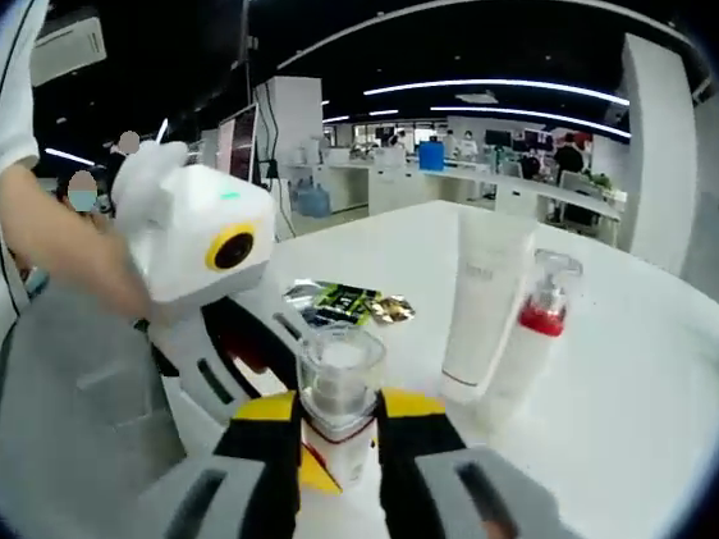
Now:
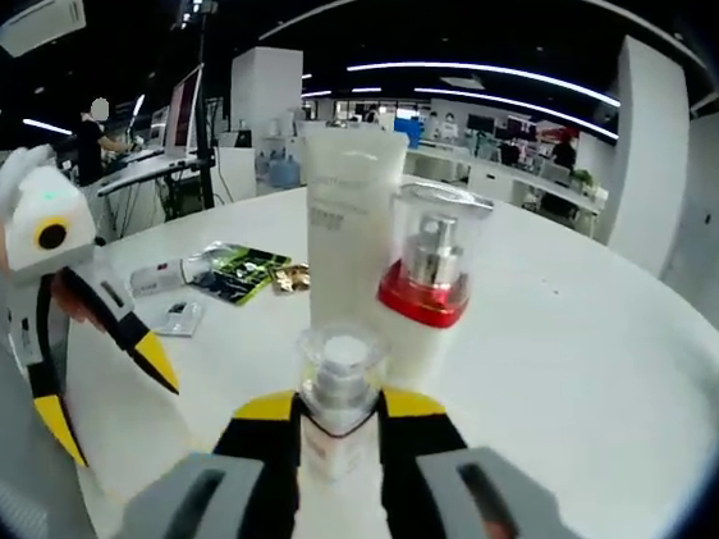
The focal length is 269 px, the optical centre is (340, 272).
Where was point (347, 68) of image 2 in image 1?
[364, 92]
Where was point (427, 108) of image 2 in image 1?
[444, 126]
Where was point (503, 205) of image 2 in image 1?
[538, 226]
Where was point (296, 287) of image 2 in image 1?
[394, 318]
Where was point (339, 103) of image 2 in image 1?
[357, 127]
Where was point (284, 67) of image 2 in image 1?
[304, 95]
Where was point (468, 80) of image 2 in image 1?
[482, 95]
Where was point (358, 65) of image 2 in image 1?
[375, 89]
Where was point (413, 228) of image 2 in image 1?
[541, 280]
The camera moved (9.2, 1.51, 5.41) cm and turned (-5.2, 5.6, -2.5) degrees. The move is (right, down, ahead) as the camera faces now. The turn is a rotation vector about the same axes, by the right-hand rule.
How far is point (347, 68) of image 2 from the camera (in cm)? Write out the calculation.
In image 1: (364, 92)
Lens distortion: too large to triangulate
Depth ≈ 425.3 cm
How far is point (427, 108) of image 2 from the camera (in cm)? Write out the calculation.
In image 1: (444, 126)
Lens distortion: too large to triangulate
Depth ≈ 451.9 cm
